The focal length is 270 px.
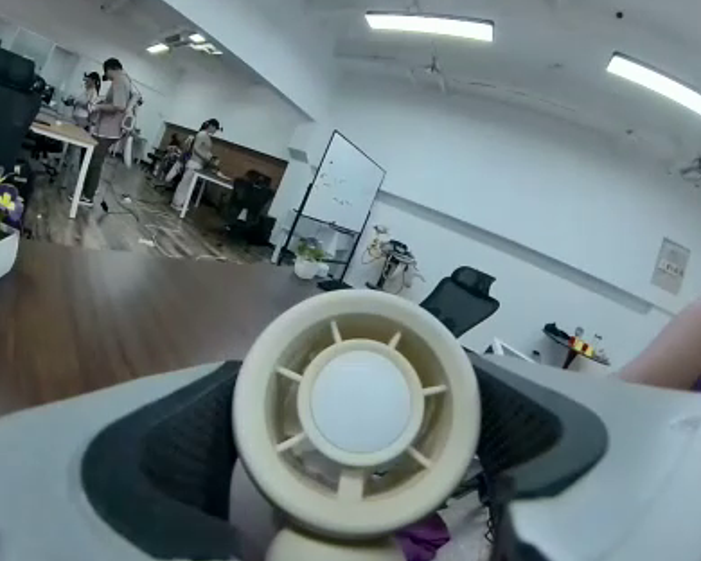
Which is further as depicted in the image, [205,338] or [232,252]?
[232,252]

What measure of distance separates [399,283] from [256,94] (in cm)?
443.7

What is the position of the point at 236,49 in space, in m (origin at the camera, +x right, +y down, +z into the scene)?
(-1.236, -2.403, 2.098)

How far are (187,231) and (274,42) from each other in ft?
8.56

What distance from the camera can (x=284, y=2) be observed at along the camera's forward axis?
83.79 inches

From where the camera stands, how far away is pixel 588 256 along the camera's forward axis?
8.234 feet

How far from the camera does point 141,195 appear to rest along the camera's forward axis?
11.518 ft

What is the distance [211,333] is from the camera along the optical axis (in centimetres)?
45.0

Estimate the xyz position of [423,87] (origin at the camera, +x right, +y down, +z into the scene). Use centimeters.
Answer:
(104.4, -265.9, 311.2)

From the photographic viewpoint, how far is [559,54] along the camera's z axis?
1681mm

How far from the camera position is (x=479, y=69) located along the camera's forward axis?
2.45m

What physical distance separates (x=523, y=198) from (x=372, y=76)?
2818 millimetres

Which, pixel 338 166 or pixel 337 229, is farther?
pixel 337 229

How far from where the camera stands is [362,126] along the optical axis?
138.19 inches

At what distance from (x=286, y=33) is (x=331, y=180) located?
2.06 metres

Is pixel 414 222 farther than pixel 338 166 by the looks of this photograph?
Yes

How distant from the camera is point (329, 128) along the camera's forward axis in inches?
146.02
